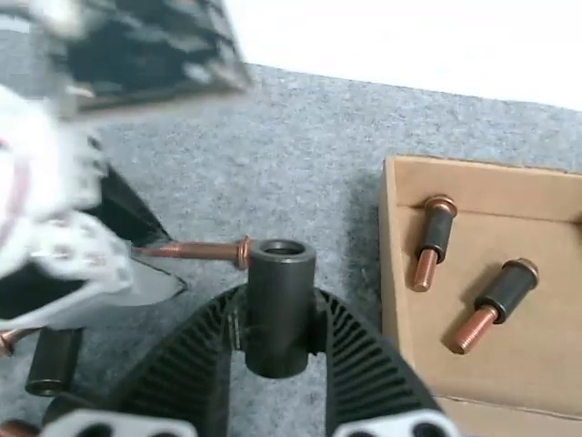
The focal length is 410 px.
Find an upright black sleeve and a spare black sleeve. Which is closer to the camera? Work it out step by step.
Upright black sleeve: at (276, 272), depth ≈ 10.9 cm
Spare black sleeve: at (47, 366), depth ≈ 18.4 cm
Comparison: 10.9 < 18.4
Closer: upright black sleeve
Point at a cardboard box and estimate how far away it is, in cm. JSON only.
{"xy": [473, 182], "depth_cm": 26.7}
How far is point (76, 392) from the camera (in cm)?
18.9
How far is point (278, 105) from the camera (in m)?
0.37
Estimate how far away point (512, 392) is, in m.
0.20
